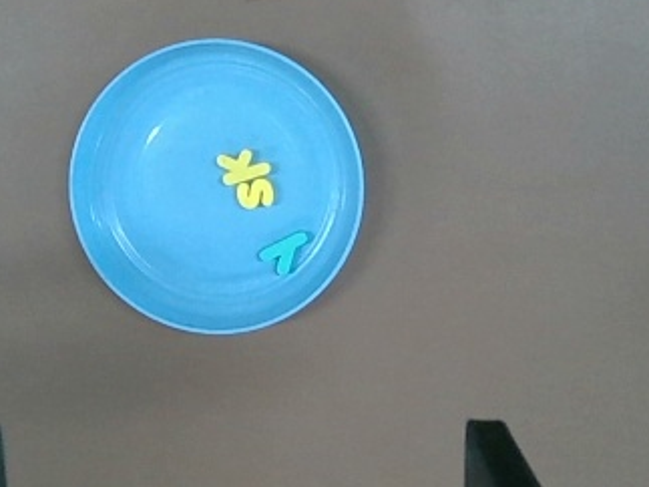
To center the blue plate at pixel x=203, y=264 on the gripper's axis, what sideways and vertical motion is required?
Left by 49 mm, down by 55 mm.
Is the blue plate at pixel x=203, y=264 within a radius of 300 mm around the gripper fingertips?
No.
